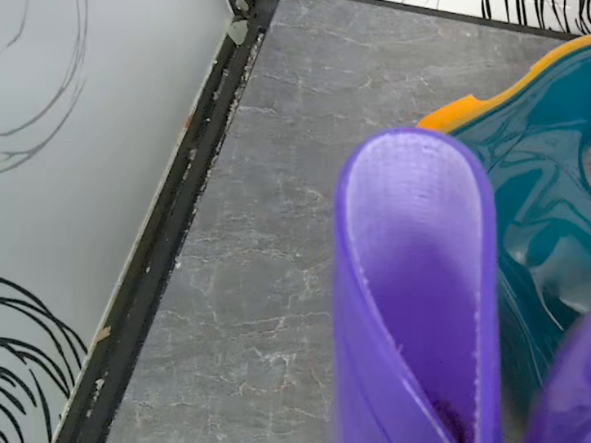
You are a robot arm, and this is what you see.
- In this picture, how far from the camera is the surface at (65,109)?
A. 10.7 in
B. 20.1 in
- B.
- In this picture, how far from the camera is the surface at (43,374)?
A. 69.2 in
B. 20.1 in
C. 37.3 in
- B.
- In this picture, how far from the camera is the surface at (246,234)?
A. 20.8 in
B. 10.0 in
- A.
